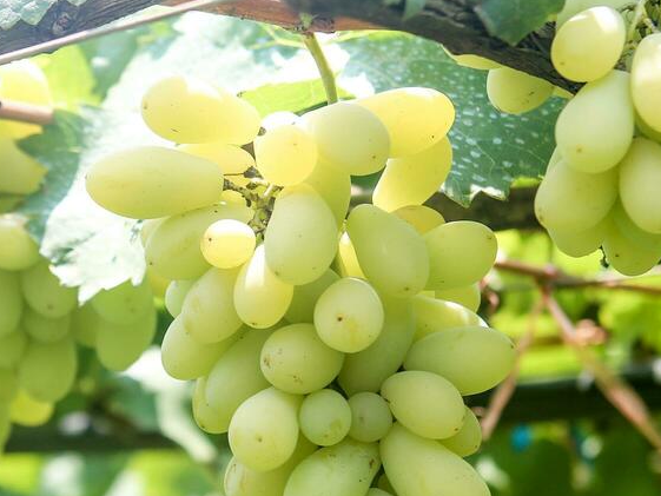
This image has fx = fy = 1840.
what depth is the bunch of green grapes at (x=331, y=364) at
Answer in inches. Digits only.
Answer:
18.9
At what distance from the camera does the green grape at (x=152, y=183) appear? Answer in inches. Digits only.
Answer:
18.9
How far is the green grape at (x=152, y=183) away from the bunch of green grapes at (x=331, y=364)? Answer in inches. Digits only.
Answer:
2.6
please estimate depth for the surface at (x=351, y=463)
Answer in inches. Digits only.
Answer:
18.5
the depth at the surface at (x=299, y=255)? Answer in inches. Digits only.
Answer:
18.2
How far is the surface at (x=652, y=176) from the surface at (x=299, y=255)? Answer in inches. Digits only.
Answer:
3.4
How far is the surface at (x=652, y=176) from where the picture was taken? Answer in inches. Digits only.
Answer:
17.2
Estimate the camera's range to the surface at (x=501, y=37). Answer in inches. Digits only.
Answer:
17.8
